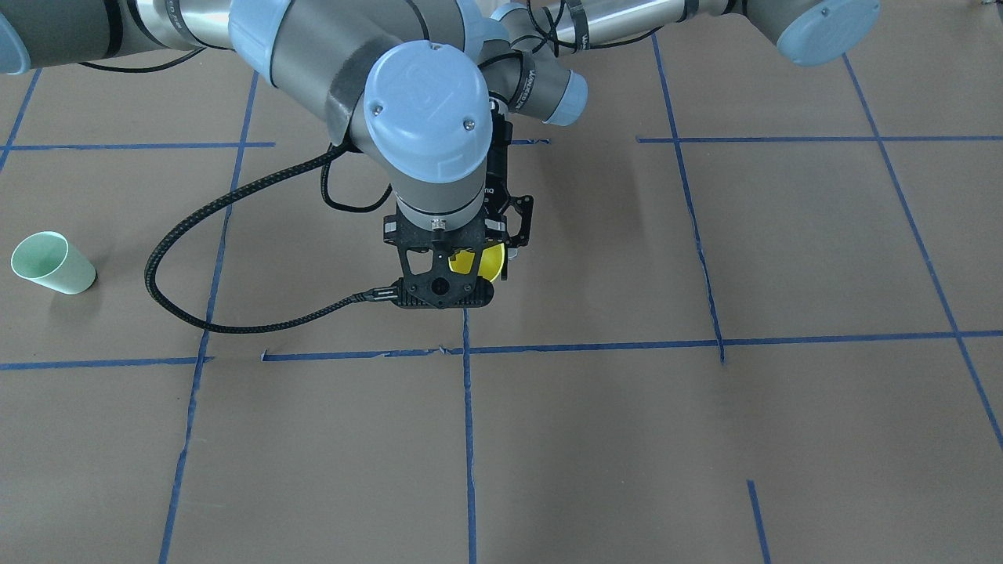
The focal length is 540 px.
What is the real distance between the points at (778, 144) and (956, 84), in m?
0.45
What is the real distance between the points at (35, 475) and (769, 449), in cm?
102.8
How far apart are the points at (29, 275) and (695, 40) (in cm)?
125.2
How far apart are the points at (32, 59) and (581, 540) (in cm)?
82.0
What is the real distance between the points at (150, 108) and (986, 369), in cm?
149.6
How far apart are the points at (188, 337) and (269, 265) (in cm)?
16.0
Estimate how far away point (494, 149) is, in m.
0.66
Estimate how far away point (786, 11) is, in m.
0.72
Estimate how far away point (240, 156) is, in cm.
96.2
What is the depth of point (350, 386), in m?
0.81
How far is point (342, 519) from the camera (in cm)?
73.1
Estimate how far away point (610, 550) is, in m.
0.73
